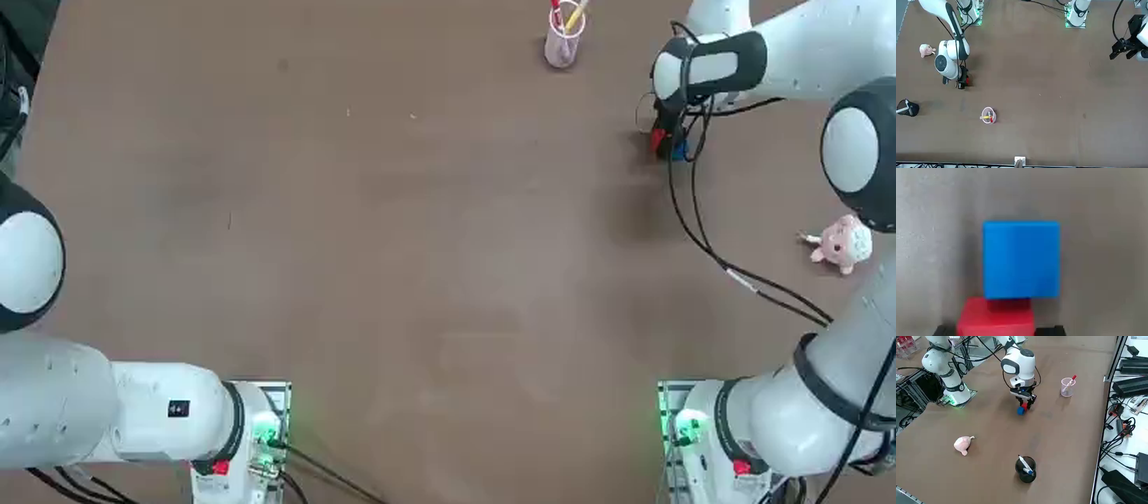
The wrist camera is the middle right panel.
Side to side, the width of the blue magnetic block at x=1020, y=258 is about 3.5 centimeters.
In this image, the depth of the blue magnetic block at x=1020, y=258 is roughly 13.9 centimeters.
